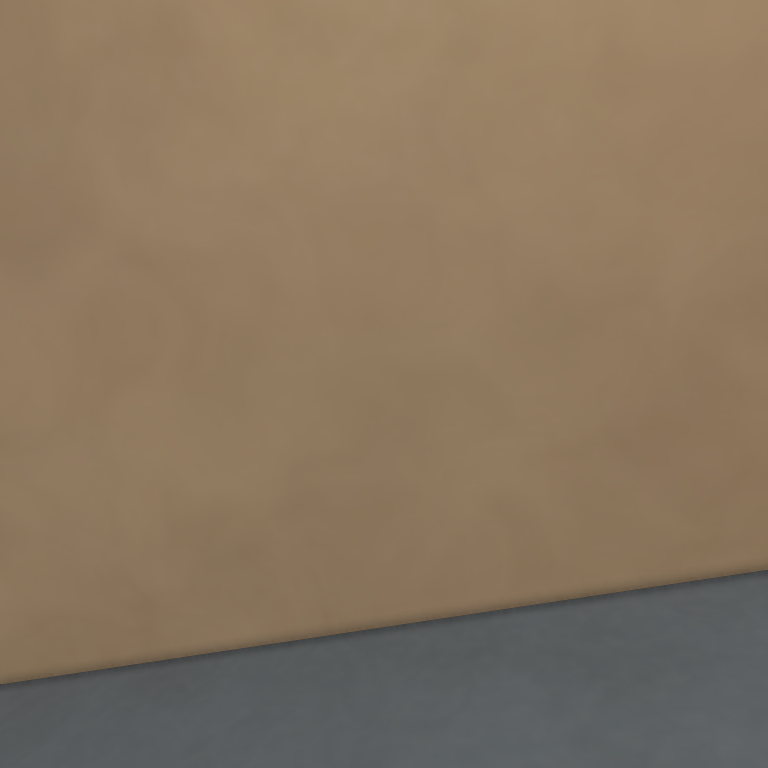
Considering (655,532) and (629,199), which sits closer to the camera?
(629,199)

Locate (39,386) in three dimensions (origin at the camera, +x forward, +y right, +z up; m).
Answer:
(1.612, -0.927, -0.007)

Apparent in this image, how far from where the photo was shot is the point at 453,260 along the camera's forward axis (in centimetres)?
145.8

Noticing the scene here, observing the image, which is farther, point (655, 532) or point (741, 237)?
point (655, 532)

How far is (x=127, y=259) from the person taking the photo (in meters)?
1.520

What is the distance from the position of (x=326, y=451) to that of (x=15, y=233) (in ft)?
3.183

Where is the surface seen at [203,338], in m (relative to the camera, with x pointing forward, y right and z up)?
(1.548, -0.467, 0.118)

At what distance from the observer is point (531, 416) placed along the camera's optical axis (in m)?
1.526

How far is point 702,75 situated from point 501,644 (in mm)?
1415

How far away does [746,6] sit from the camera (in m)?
1.297

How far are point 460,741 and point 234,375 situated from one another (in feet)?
3.259

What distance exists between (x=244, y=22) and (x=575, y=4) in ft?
2.450

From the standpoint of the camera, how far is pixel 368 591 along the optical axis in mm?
1666

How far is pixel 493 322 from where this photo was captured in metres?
1.483

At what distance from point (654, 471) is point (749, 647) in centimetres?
43.0

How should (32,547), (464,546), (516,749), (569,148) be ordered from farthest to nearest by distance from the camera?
(32,547) > (464,546) > (569,148) > (516,749)

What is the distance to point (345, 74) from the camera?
138.8 centimetres

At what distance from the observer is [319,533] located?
1.640 meters

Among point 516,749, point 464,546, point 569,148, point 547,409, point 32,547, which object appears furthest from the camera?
point 32,547

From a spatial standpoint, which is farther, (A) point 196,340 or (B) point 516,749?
(A) point 196,340

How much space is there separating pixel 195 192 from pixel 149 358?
44.3cm

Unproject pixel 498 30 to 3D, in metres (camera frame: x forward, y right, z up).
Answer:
(1.344, 0.257, 0.794)

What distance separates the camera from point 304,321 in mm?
1519
